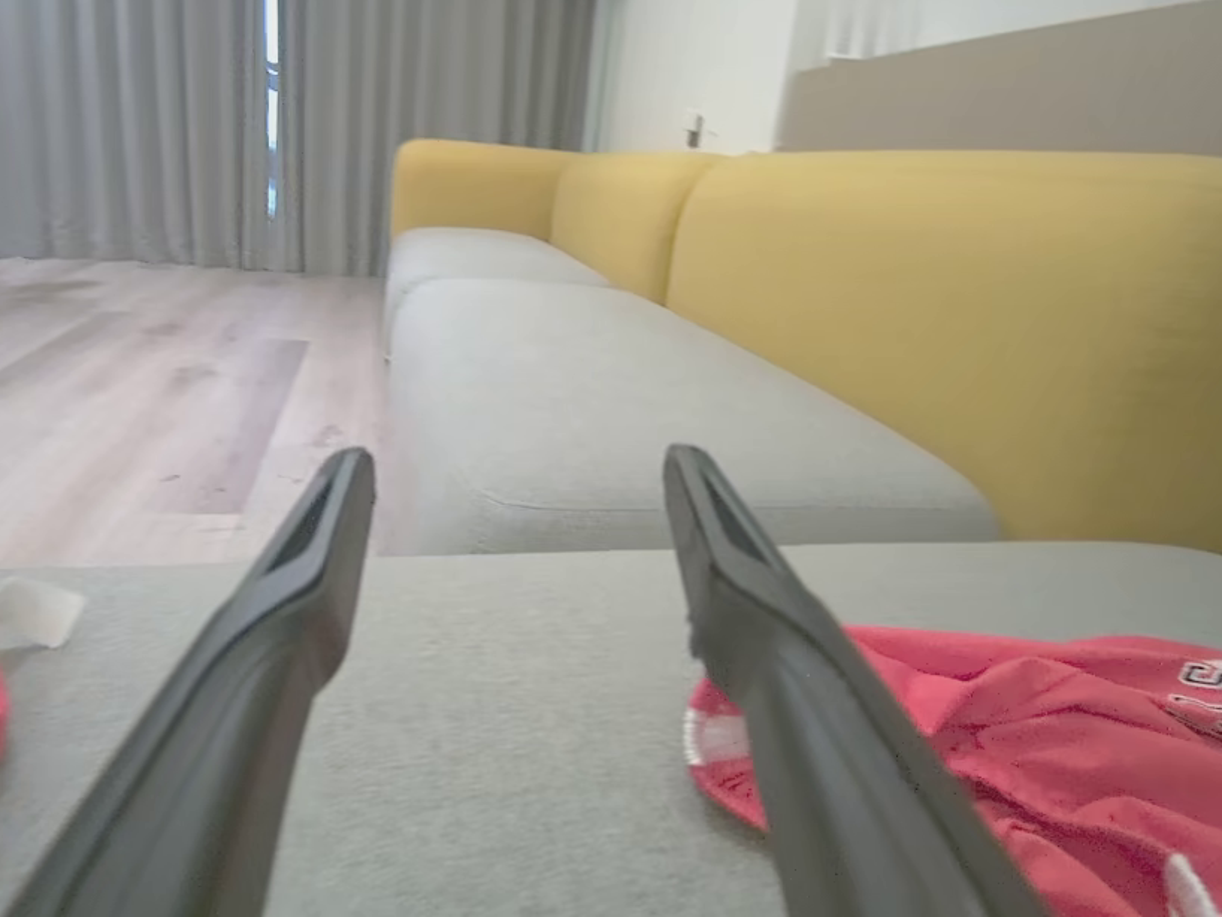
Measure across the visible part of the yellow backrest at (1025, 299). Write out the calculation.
Real size ≈ 40.5 cm
Edges: (1001, 517), (1042, 154)
Size in pixels = √((1042 - 1001)² + (517 - 154)²) = 365 px
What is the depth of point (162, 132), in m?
3.289
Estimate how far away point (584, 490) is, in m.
0.623
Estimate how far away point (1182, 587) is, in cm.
48.0
